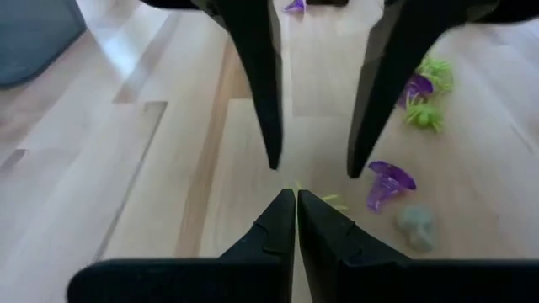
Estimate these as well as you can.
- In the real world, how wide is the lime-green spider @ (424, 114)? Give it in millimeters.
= 22
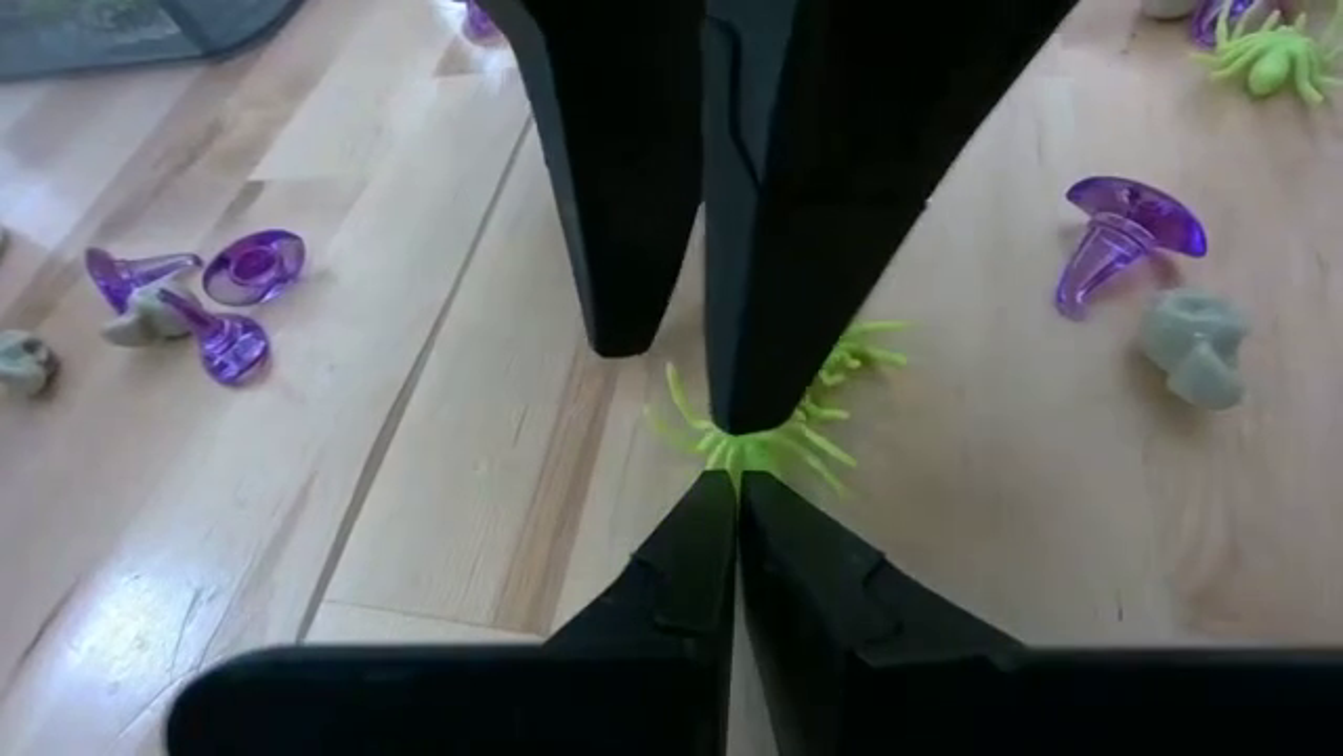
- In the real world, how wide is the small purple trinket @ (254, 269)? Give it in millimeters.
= 15
